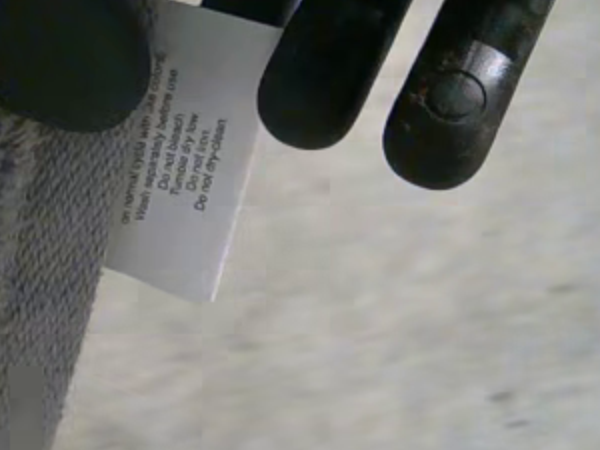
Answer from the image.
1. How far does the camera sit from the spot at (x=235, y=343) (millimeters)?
around 617 mm
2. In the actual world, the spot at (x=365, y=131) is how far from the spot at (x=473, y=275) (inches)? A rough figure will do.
around 6 in
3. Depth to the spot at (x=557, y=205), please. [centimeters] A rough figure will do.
around 76 cm
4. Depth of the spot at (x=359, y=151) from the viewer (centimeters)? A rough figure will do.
around 73 cm
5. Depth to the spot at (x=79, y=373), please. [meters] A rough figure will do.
around 0.57 m
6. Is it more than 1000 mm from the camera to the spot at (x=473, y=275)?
no
